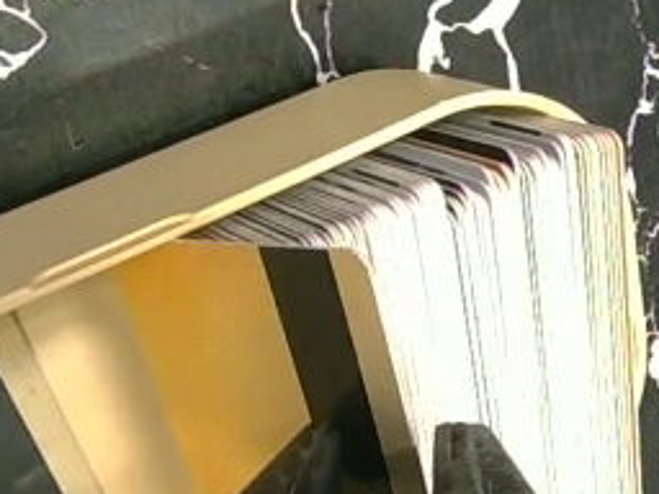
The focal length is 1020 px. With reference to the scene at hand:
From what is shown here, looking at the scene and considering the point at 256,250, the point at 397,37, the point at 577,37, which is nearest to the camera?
the point at 256,250

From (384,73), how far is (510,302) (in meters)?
0.054

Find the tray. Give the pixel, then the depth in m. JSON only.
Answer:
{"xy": [6, 286], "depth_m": 0.148}

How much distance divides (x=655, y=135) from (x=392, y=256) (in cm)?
12.7

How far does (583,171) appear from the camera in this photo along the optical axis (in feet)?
0.546

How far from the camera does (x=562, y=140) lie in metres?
0.165

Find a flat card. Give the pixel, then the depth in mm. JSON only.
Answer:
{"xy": [6, 456], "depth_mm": 192}

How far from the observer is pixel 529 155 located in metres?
0.163

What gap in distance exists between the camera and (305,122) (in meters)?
0.179

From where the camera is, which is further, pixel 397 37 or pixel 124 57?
pixel 397 37

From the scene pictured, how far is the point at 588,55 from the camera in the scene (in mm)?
236

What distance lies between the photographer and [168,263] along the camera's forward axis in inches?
6.93

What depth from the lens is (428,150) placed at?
166mm

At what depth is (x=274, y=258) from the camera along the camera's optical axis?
0.150 m

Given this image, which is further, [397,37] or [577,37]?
[577,37]

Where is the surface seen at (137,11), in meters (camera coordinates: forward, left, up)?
(0.186, 0.033, 0.041)

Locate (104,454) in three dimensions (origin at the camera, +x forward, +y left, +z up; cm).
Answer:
(20.1, 4.3, -4.1)

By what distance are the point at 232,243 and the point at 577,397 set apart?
71 millimetres

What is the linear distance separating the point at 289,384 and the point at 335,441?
27 mm
